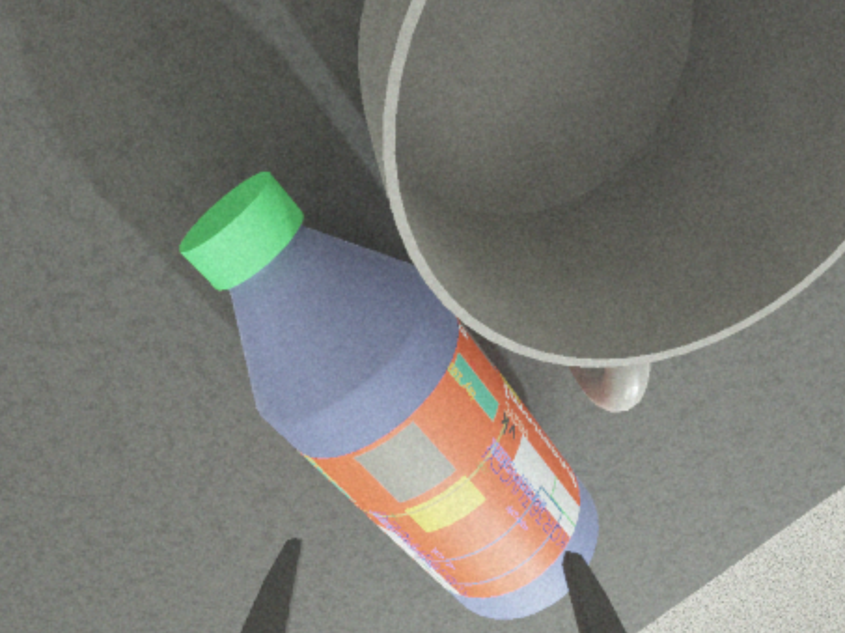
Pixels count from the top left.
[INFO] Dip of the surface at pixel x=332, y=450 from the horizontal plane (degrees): 26 degrees
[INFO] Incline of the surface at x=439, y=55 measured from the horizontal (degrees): 0 degrees
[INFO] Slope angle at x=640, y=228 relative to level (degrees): 89 degrees
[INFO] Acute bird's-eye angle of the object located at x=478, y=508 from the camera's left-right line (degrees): 57 degrees
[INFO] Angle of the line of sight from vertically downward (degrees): 31 degrees
